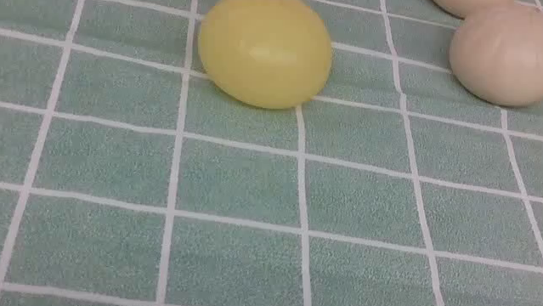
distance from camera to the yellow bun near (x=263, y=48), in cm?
29.0 cm
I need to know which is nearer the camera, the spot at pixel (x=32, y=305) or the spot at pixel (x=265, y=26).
The spot at pixel (x=32, y=305)
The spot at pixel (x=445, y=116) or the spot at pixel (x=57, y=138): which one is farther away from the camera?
The spot at pixel (x=445, y=116)
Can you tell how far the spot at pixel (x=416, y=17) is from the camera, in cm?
39.7 cm
